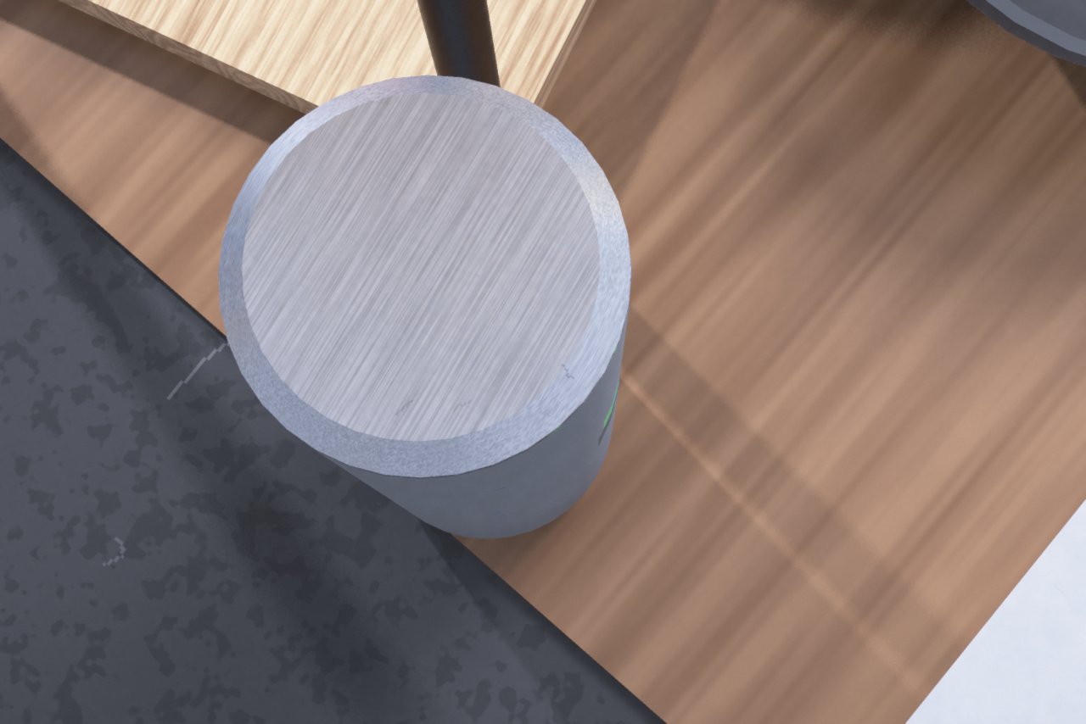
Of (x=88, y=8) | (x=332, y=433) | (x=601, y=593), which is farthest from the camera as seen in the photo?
(x=88, y=8)

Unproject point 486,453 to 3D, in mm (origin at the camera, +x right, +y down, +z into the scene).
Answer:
(-7, 11, 178)

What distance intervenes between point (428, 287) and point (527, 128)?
24 millimetres

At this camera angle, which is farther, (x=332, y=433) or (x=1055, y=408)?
(x=1055, y=408)

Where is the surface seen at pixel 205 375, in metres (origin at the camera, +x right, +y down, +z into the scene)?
(-0.074, 0.003, 0.317)

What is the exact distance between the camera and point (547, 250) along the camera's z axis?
0.18m

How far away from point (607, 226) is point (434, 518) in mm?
92

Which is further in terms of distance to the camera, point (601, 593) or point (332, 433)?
point (601, 593)

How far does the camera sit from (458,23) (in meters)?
0.21

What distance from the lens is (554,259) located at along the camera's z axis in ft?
0.59

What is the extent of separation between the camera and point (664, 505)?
0.31 metres

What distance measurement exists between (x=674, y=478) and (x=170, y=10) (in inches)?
5.96

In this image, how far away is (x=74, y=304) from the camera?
0.32m

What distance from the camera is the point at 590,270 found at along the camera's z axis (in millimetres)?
179

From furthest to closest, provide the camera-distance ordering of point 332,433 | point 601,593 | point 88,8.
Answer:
1. point 88,8
2. point 601,593
3. point 332,433

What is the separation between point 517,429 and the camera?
177 mm

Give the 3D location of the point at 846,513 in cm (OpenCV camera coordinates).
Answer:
(6.5, 3.2, 30.5)

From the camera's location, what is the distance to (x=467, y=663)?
0.30 metres

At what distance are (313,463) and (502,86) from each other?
9.2 cm

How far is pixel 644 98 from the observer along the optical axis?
32.4cm

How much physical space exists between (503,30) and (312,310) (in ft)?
0.50

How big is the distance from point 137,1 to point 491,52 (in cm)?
12.2
